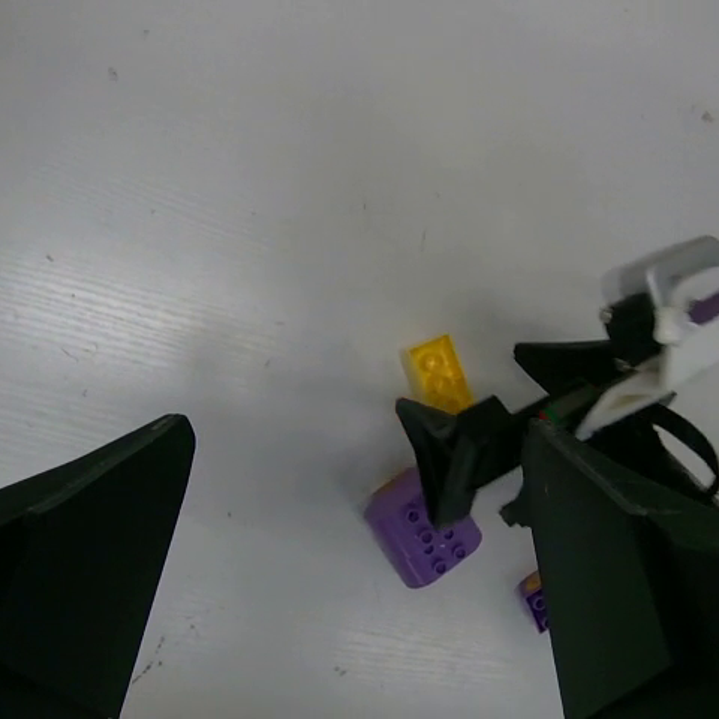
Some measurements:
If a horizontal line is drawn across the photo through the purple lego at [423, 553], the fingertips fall above it.
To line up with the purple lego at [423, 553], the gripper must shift right.
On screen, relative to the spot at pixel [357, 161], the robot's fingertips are lower.
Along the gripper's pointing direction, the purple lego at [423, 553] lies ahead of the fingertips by 5.6 centimetres.
